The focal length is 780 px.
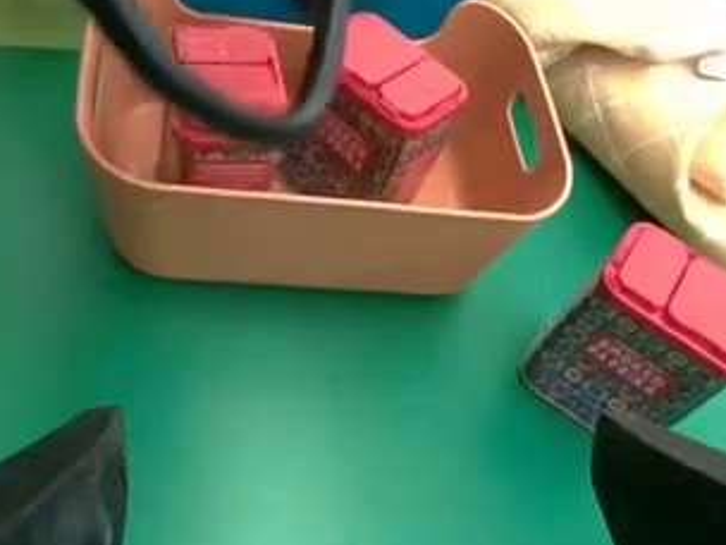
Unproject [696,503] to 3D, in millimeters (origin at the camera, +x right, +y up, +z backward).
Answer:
(36, -25, -84)

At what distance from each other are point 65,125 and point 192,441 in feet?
0.603

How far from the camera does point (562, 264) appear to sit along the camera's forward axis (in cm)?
41.9

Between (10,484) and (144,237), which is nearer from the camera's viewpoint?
(10,484)

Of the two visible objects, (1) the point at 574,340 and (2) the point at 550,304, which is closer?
(1) the point at 574,340

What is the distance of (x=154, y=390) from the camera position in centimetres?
31.6

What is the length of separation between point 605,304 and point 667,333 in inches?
0.98

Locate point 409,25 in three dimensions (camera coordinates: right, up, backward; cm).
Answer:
(2.6, 14.3, -45.8)

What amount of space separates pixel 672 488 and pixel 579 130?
0.403m

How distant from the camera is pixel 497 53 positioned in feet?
1.313

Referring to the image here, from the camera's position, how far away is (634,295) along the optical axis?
30.6 centimetres

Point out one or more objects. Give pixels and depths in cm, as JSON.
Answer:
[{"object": "yellow cloth", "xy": [669, 68], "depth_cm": 45.8}]

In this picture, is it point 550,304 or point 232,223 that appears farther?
point 550,304

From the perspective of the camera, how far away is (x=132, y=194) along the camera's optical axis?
0.285 meters

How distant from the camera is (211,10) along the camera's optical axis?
383mm

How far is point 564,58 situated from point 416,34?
8.9 cm

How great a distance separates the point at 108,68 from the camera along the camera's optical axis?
345mm

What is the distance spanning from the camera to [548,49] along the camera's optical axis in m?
0.462
